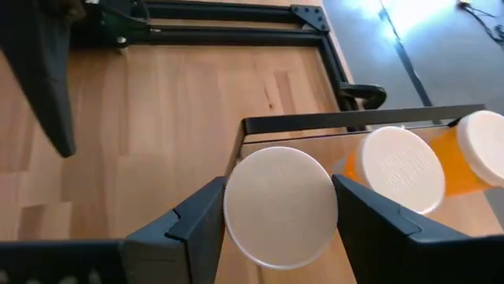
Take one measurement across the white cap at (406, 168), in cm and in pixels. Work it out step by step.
Physical span ≈ 4.6 cm
Edge pixels: (360, 145), (444, 187)
Span in pixels = sqrt((444 - 360)^2 + (187 - 145)^2) = 94 px
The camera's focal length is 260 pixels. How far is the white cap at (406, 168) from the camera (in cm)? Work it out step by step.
Depth = focal length * physical span / span in pixels = 260 * 4.6 / 94 = 12.7 cm
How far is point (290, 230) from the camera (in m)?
0.091
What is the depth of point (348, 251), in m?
0.088
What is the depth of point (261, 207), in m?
0.093
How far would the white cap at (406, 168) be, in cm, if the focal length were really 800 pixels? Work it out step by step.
Depth = focal length * physical span / span in pixels = 800 * 4.6 / 94 = 39.1 cm
